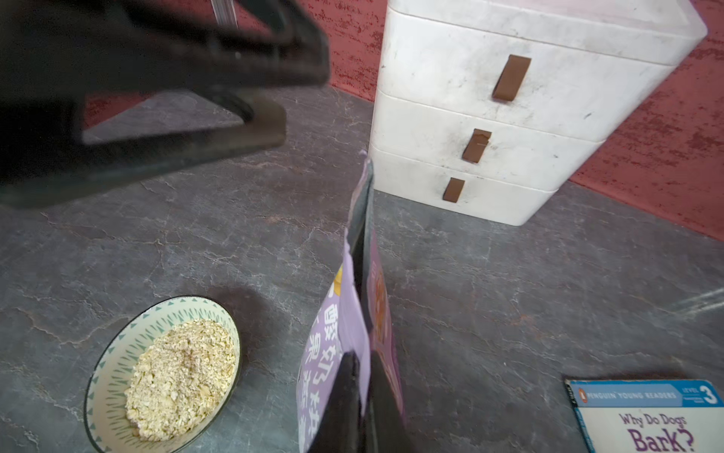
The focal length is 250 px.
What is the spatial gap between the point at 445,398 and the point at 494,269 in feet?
0.575

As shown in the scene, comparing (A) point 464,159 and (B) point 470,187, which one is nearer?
(A) point 464,159

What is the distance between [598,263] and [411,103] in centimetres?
36.0

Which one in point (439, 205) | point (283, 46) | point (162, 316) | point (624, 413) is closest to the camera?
point (283, 46)

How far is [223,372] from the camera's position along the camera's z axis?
236mm

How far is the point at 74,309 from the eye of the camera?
28.9 centimetres

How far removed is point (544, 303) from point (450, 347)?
149mm

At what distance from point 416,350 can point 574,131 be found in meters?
0.287

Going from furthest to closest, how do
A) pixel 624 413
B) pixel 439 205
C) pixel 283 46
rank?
pixel 439 205 → pixel 624 413 → pixel 283 46

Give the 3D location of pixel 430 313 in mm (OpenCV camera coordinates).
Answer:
(92, 107, 318)

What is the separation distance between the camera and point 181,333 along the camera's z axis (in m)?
0.246

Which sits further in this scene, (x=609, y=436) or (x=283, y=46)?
(x=609, y=436)

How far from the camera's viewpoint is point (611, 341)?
1.039 feet

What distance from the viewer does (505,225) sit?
15.95 inches

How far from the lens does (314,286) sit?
32.6 cm

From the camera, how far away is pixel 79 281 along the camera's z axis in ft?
1.003

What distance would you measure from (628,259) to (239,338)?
54.6 cm

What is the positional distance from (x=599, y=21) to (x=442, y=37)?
0.125 metres

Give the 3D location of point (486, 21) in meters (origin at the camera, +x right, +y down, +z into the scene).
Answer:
(0.116, -0.168, 0.228)

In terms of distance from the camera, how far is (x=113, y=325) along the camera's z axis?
28.3cm

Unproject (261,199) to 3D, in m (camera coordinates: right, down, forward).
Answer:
(-0.149, -0.032, 0.396)

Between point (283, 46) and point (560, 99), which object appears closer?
point (283, 46)

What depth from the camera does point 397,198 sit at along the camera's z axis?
0.418 metres
